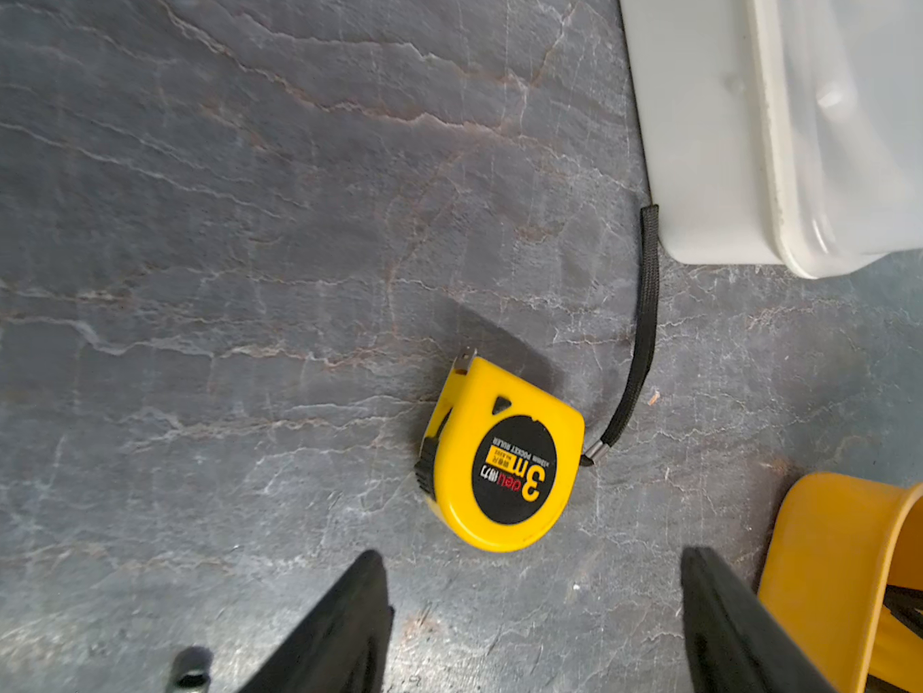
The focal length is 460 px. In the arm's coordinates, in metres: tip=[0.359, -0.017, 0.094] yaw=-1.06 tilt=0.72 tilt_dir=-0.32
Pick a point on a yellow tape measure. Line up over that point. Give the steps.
Yellow tape measure: at (502, 437)
Going straight down, the gripper lands at: (428, 491)
Offset right in the picture ≈ 0.025 m
Offset up in the picture ≈ 0.014 m
Picture right, in the arm's axes = (cos(yaw), sin(yaw)) = (cos(-1.06), sin(-1.06)) = (0.489, -0.872)
Picture up, in the arm's axes = (-sin(yaw), cos(yaw)) = (0.872, 0.489)
Move = offset right × picture right + offset up × picture up = 0.025 × (0.489, -0.872) + 0.014 × (0.872, 0.489) = (0.024, -0.015) m
Target = tip + move = (0.359, -0.017) + (0.024, -0.015) = (0.383, -0.032) m
Length of the move = √(0.024² + (-0.015)²) = 0.028 m
Already lined up (within 0.02 m)? 0.028 ≥ 0.02, so no
